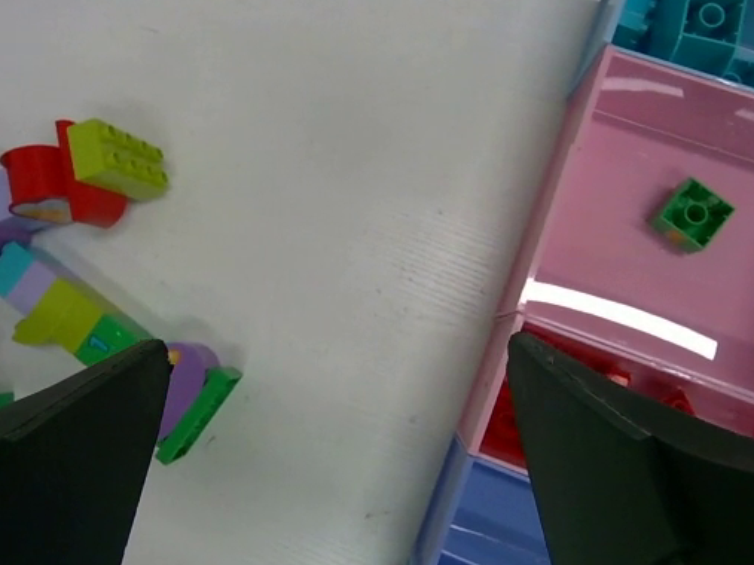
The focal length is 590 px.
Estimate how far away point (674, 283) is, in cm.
35.7
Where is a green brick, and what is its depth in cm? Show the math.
Location: (220, 379)
Edges: (165, 463), (228, 368)
Size in pixels = sqrt((228 - 165)^2 + (463 - 368)^2) = 114 px
True size ≈ 6.5 cm
Distance from the camera = focal length * true size / size in pixels = 590 * 6.5 / 114 = 33.6 cm
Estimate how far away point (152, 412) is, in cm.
13.8
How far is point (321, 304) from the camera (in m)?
0.38
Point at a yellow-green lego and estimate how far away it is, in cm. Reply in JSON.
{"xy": [113, 161], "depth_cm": 32.5}
